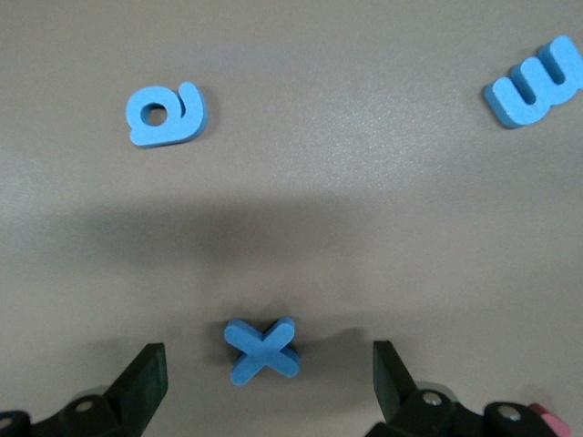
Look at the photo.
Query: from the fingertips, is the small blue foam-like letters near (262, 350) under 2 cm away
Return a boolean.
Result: true
